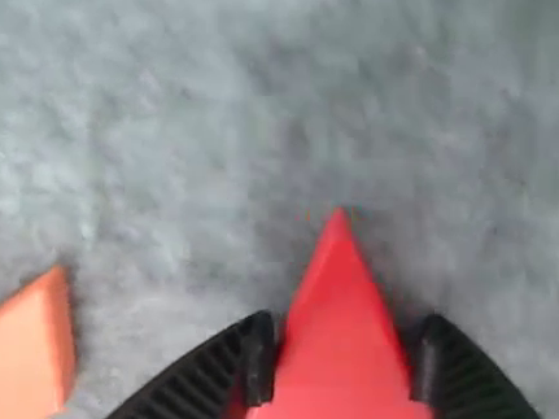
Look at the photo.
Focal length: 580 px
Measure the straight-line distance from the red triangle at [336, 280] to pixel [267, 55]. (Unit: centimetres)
4.2

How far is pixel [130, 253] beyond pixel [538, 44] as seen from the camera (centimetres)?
2.9

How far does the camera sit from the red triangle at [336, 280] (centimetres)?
10.9

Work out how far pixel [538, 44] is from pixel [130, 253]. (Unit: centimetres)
8.4

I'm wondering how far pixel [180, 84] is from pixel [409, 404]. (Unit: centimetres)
7.7

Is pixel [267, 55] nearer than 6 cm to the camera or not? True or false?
false

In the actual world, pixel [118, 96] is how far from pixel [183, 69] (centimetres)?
1.3

